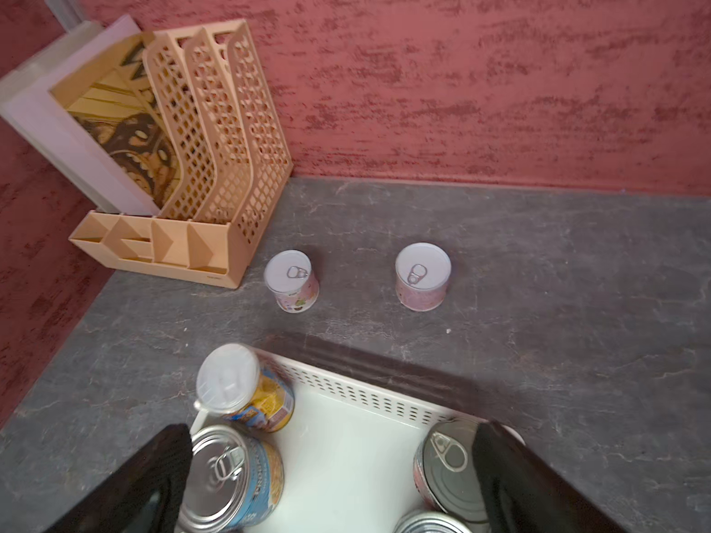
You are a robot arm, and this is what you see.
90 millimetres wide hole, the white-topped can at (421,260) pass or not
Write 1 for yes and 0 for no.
1
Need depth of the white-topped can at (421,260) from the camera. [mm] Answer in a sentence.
The white-topped can at (421,260) is at a depth of 441 millimetres.
